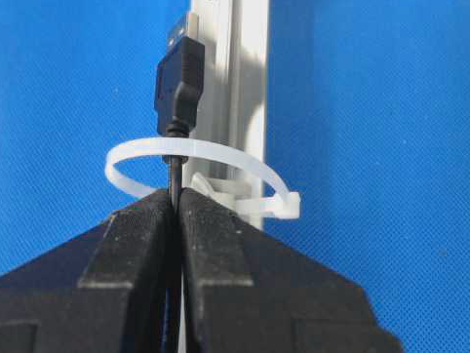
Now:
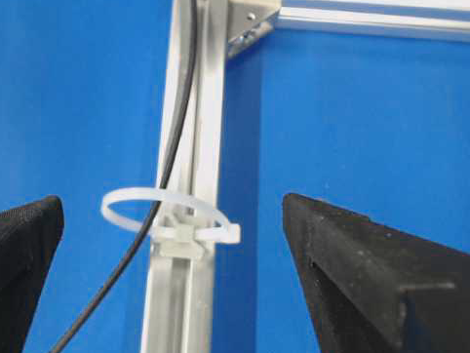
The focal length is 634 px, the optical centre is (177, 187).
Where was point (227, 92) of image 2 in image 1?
[270, 17]
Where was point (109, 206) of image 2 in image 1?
[116, 165]
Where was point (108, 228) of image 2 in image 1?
[115, 197]
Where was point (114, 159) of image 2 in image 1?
[122, 105]
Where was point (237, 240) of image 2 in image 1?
[296, 214]
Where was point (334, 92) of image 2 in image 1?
[410, 17]
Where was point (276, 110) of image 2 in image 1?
[334, 41]
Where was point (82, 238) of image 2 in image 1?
[81, 210]
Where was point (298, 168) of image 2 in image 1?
[366, 116]
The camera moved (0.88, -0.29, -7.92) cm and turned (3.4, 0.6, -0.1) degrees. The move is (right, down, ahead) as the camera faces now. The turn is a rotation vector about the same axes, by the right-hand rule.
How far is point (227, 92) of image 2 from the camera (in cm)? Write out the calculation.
Same point in image 1: (270, 17)
Lens distortion: small
Corrected for the turn = (270, 17) rotated by (-3.4, -0.6, 0.1) degrees = (262, 57)
Disparity in x = 262 - 227 = 35 px
Pixels from centre = 262 - 177 = 85 px
Depth = (focal length × move right - pixels from centre × move ahead) / disparity = (634 × 0.88 - 85 × (-7.92)) / 35 = (557.92 - (-673.2)) / 35 = 1231.12 / 35 = 35.2 cm
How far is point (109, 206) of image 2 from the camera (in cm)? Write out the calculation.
Same point in image 1: (116, 165)
Lens distortion: small
Corrected for the turn = (116, 165) rotated by (-3.4, -0.6, 0.1) degrees = (109, 203)
Disparity in y = 203 - 206 = -3 px, too small to triangulate
Depth ≈ 32.4 cm
